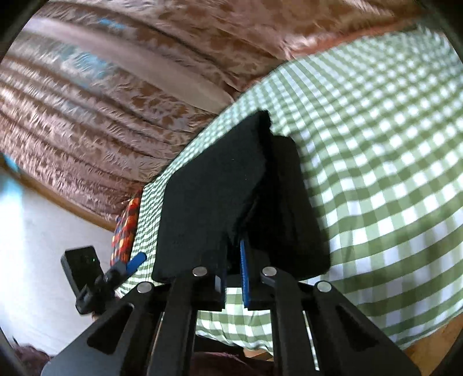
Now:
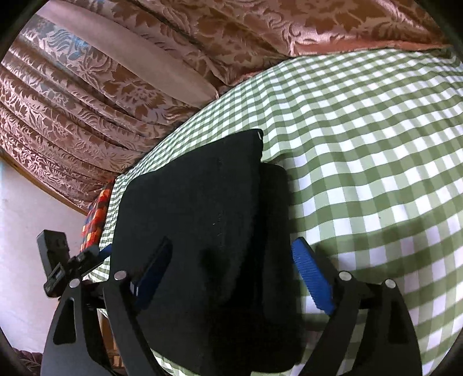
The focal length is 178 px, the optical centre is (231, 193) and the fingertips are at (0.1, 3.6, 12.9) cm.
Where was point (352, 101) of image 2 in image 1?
[342, 92]
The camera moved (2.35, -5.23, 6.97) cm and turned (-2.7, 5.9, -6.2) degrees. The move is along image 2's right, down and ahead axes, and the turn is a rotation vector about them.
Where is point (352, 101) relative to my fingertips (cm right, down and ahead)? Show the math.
In image 1: (342, 92)
Lens distortion: too large to triangulate
Estimated depth ≈ 16.8 cm
Right of the camera ≈ 15.7 cm
Down from the camera ≈ -12.0 cm
From the fingertips = (right, down, depth) - fingertips = (15.7, -12.0, 16.8) - (0.1, 3.6, 12.9) = (15.6, -15.6, 3.9) cm
Would closing now pinch that exact spot? no
